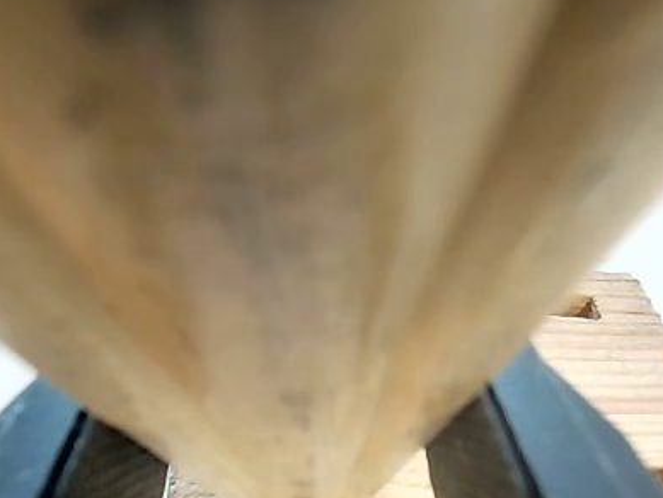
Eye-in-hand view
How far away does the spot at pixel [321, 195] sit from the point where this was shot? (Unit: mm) 55 millimetres
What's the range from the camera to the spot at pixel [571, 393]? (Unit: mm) 68 millimetres
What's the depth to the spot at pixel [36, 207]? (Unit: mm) 54 millimetres
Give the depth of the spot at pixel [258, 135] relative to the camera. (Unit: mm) 52 millimetres
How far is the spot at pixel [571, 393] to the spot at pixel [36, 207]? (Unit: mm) 68 millimetres
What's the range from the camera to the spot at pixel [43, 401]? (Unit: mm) 65 millimetres
